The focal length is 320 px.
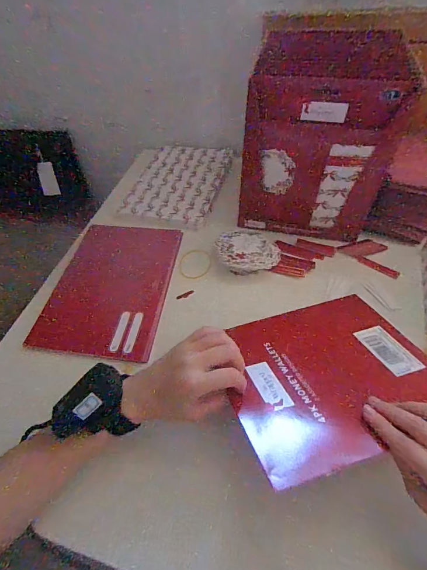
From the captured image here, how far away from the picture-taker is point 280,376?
1.180ft

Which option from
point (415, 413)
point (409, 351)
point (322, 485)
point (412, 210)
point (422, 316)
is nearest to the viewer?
point (415, 413)

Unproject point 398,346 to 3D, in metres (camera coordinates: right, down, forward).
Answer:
(0.214, 0.071, 0.397)

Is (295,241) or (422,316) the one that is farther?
(295,241)

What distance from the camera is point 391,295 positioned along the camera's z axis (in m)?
0.49

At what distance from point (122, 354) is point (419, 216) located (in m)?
0.50

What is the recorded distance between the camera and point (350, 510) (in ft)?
1.08

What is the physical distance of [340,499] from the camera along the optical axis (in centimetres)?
33.1

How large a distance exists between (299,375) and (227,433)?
3.91 inches

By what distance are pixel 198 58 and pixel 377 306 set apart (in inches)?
23.77

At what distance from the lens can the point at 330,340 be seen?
40.5cm

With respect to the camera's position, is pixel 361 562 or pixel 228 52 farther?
pixel 228 52

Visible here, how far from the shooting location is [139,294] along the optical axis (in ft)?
1.59

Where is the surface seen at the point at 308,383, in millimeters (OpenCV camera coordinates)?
(99, 105, 353)

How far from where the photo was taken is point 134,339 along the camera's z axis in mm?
439

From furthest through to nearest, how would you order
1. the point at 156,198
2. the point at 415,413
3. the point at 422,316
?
1. the point at 156,198
2. the point at 422,316
3. the point at 415,413

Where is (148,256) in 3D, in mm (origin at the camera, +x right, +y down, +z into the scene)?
(-109, -47, 528)

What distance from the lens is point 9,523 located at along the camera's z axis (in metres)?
0.27

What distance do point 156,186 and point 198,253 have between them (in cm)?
20.7

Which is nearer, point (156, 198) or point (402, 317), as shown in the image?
point (402, 317)

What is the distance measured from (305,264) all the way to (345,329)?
13.7 cm

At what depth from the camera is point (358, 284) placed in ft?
1.63

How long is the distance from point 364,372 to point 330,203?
26.8cm
